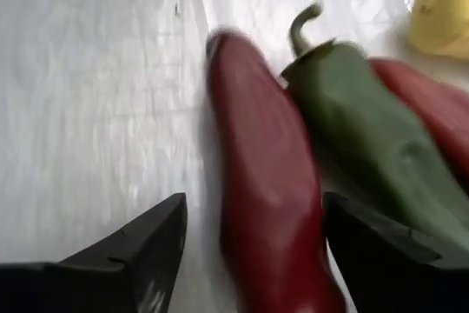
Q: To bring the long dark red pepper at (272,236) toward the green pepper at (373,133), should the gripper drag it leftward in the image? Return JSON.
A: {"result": "no"}
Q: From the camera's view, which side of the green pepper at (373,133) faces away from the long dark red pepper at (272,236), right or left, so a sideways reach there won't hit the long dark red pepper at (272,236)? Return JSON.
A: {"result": "right"}
